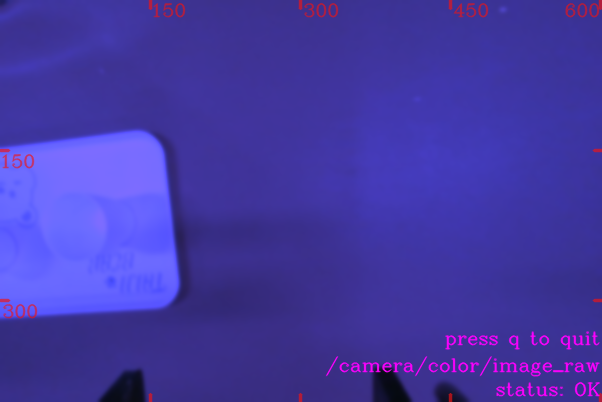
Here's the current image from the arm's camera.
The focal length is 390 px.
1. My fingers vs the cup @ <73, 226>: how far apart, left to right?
23.4 cm to the left
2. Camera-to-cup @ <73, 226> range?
~45.3 cm
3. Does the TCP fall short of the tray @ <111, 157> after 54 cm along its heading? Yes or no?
No
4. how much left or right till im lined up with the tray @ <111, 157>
20.3 cm to the left
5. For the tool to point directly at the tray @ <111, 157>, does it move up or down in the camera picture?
Up
